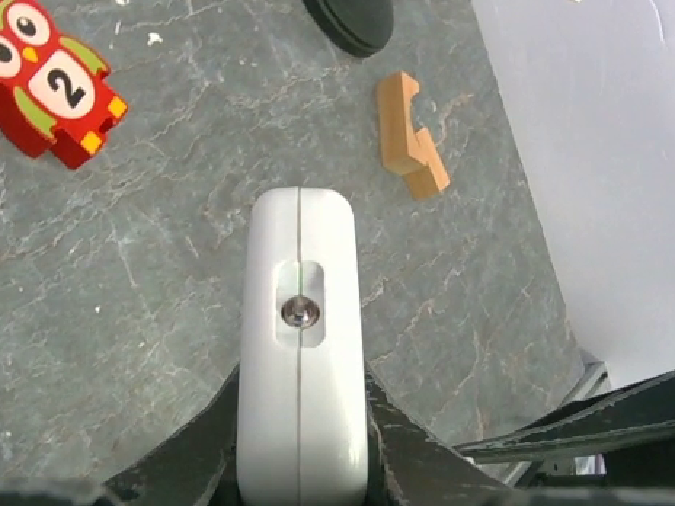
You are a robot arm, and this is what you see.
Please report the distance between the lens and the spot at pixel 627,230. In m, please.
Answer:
Around 0.735 m.
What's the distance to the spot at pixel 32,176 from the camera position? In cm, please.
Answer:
The camera is 26.2 cm from the spot at pixel 32,176.
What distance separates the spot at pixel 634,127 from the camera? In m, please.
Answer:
Looks like 0.714 m.
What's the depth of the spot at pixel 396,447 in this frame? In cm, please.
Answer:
Maybe 10.0 cm.
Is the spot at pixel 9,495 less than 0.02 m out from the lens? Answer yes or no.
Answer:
no
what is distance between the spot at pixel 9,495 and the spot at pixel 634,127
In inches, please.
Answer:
They're about 30.7 in apart.
